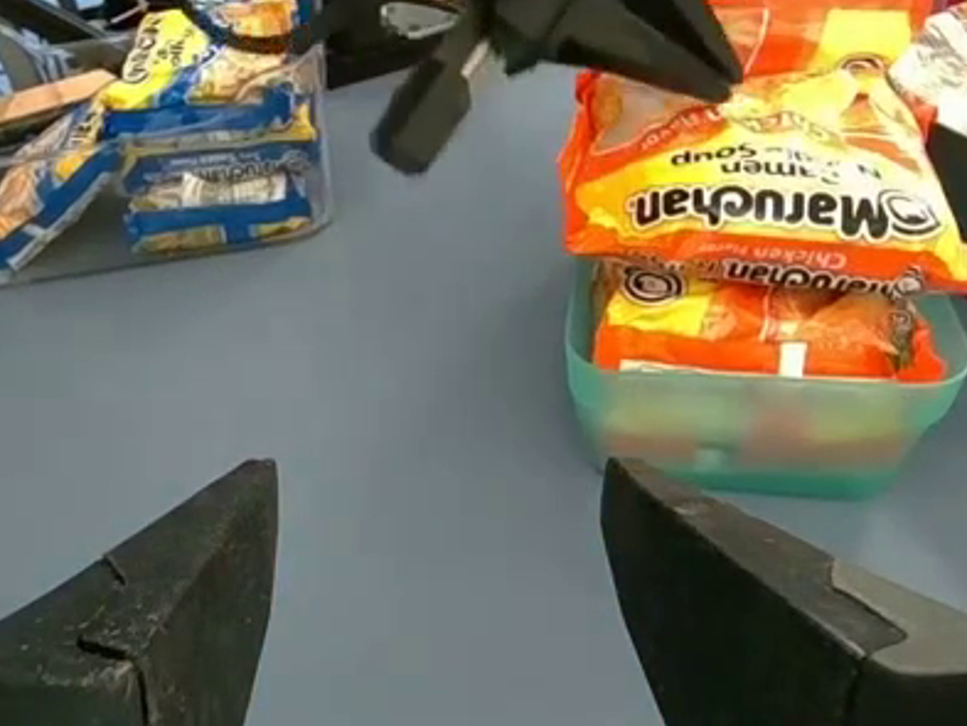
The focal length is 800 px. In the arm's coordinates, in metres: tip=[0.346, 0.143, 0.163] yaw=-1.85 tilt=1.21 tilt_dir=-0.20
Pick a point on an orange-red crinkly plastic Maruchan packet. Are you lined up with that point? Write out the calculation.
Orange-red crinkly plastic Maruchan packet: pixel (768, 188)
Going straight down, the gripper lands: below the image
Gap right in the image ≈ 0.105 m
Gap up in the image ≈ 0.165 m
Image right, in the arm's axes = (cos(yaw), sin(yaw)) = (cos(-1.85), sin(-1.85)) = (-0.276, -0.961)
Image up, in the arm's axes = (-sin(yaw), cos(yaw)) = (0.961, -0.276)
Move = gap right · image right + gap up · image up = 0.105 · (-0.276, -0.961) + 0.165 · (0.961, -0.276) = (0.130, -0.146) m
New position = tip + move = (0.346, 0.143) + (0.130, -0.146) = (0.476, -0.003) m
Distance to move = √(0.130² + (-0.146)²) = 0.195 m
Lined up (within 0.02 m)? 0.195 ≥ 0.02, so no
